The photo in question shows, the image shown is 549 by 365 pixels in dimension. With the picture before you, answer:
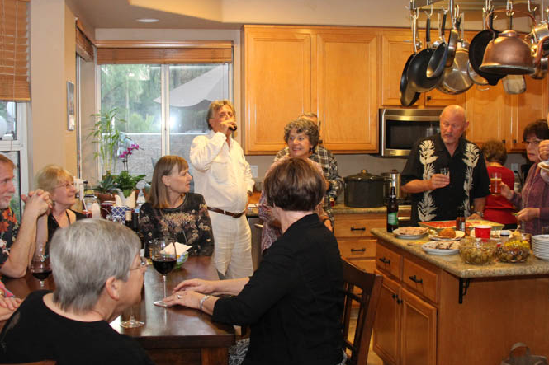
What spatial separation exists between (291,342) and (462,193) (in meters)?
2.31

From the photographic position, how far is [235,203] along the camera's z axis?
405 centimetres

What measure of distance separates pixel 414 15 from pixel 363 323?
5.39 ft

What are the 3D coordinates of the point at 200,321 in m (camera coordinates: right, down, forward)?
(-0.22, 0.42, 1.84)

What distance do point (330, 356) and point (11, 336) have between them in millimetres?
1011

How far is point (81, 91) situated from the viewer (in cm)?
508

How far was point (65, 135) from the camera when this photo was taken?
148 inches

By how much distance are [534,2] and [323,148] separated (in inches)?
60.5

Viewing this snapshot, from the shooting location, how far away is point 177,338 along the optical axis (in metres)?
1.71

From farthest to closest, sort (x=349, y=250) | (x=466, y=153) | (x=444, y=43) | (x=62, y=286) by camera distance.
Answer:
1. (x=349, y=250)
2. (x=466, y=153)
3. (x=444, y=43)
4. (x=62, y=286)

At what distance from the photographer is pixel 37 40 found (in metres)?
3.55

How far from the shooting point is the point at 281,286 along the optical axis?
1.85 metres

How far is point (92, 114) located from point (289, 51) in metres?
1.68

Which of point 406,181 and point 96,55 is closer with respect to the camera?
point 406,181

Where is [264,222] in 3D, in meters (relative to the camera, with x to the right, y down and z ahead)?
(-0.06, 0.24, 3.62)

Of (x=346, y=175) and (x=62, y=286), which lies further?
(x=346, y=175)

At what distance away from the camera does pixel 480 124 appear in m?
5.30

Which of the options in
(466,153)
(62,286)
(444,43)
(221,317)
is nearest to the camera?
(62,286)

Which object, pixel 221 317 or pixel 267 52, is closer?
pixel 221 317

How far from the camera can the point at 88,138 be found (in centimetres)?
517

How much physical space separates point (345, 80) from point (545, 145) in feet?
5.80

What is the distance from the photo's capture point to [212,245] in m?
3.19

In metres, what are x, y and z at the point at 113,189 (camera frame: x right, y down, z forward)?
(-1.17, 0.05, 4.45)
